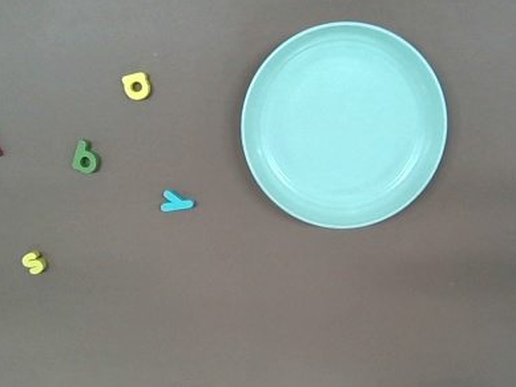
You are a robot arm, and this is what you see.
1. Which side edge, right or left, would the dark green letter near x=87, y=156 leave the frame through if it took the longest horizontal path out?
right
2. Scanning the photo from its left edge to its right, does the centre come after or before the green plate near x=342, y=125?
before
